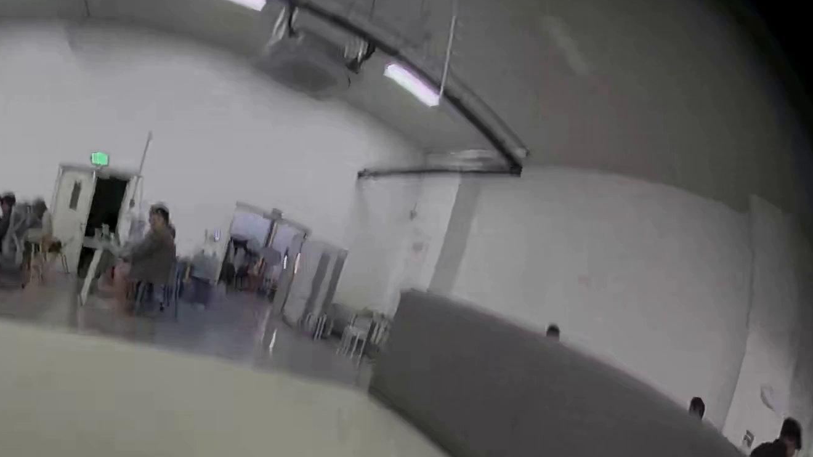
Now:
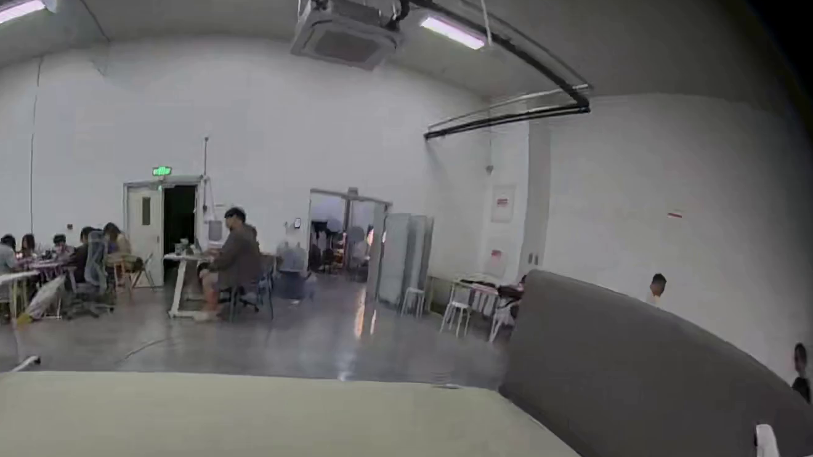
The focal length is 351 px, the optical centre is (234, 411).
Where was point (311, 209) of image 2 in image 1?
[233, 223]
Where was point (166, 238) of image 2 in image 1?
[89, 225]
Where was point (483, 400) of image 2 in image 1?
[350, 394]
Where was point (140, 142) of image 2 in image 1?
[88, 126]
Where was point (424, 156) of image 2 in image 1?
[353, 193]
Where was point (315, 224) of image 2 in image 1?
[235, 241]
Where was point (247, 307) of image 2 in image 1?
[152, 304]
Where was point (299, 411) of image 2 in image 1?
[177, 372]
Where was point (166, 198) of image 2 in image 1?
[97, 187]
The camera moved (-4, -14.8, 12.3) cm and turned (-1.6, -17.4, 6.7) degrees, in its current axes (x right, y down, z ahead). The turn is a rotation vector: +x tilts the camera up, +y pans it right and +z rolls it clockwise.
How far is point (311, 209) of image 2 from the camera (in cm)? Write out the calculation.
In image 1: (233, 223)
Lens distortion: too large to triangulate
Estimated depth ≈ 596.9 cm
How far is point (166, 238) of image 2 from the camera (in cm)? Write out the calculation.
In image 1: (89, 225)
Lens distortion: too large to triangulate
Estimated depth ≈ 609.9 cm
